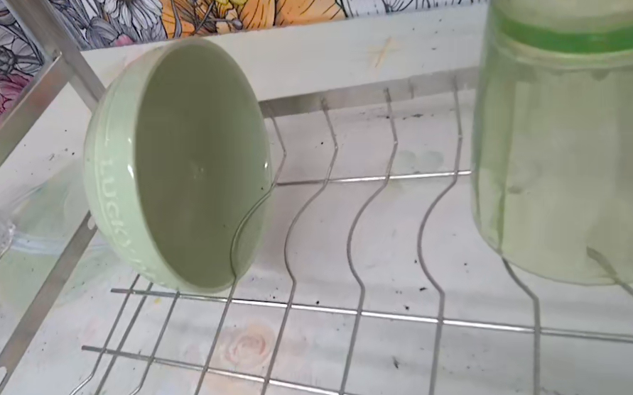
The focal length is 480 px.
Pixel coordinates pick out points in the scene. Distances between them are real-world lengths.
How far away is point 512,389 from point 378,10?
37.8 centimetres

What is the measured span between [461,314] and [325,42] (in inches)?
11.82

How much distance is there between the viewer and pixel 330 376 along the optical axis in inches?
9.88

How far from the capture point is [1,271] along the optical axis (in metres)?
0.41

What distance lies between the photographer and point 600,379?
219 millimetres

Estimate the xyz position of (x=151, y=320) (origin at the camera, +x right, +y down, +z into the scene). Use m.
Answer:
(-0.115, 0.081, 0.311)

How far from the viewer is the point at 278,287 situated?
11.72 inches

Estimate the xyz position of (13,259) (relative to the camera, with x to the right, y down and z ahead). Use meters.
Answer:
(-0.290, 0.055, 0.414)

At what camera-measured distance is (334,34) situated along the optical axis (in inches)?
18.78

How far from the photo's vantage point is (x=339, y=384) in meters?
0.25

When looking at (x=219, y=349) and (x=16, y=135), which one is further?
(x=219, y=349)

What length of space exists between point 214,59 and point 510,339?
0.612 feet

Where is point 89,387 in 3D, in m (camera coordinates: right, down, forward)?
(-0.152, 0.119, 0.291)

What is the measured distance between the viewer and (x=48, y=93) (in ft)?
0.81

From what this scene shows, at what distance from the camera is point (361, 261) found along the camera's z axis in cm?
29.2

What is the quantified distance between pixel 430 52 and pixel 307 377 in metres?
0.27

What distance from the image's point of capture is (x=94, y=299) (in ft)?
1.13

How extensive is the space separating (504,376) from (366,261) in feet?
0.31

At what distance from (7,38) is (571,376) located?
802mm
